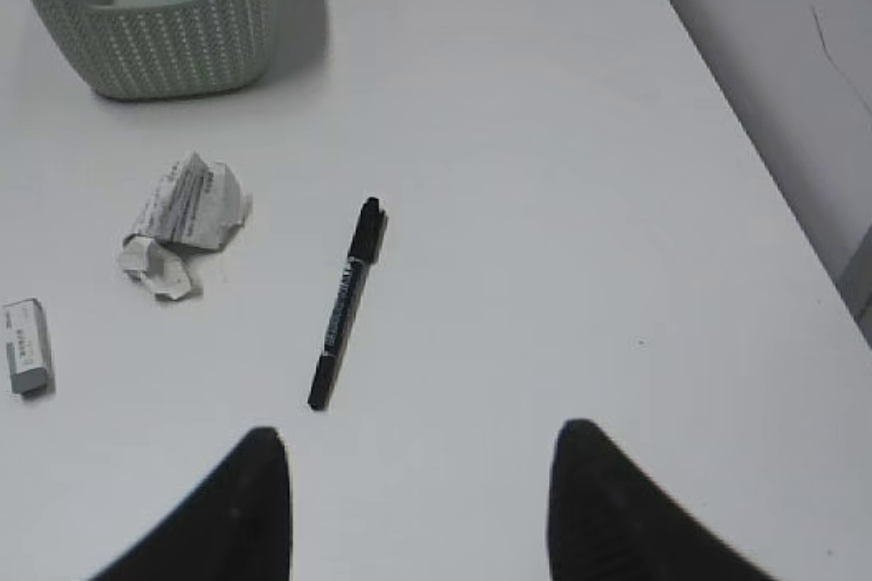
### If someone blew on the basket at (151, 27) from the side facing away from the middle of the photo, which way would it drift in the image, left or right?
right

### Is the horizontal gap from the eraser to the right edge bigger than half the image width?
yes

### After a vertical flip of this frame, where would the eraser appear: left or right?
left

